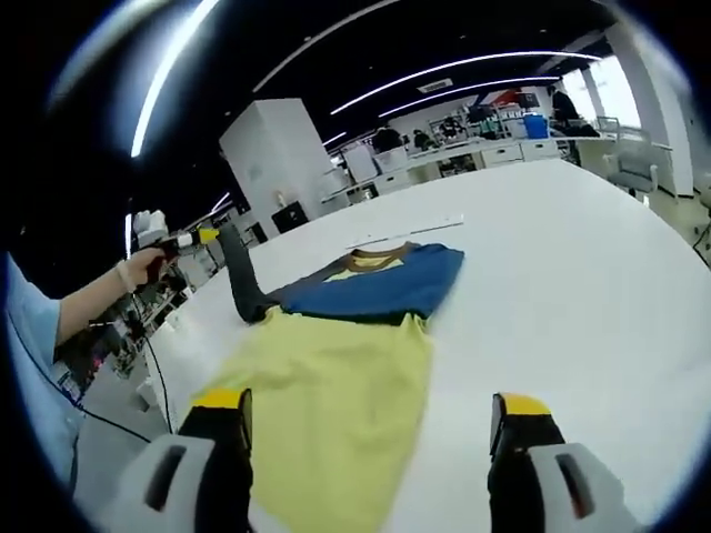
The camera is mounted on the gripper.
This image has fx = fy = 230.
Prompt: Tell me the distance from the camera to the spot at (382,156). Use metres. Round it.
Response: 2.2 metres.

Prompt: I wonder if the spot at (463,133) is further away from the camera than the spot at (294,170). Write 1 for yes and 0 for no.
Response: 1

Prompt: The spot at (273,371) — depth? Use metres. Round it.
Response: 0.3 metres.

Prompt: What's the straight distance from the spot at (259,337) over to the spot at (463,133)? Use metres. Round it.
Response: 6.3 metres.

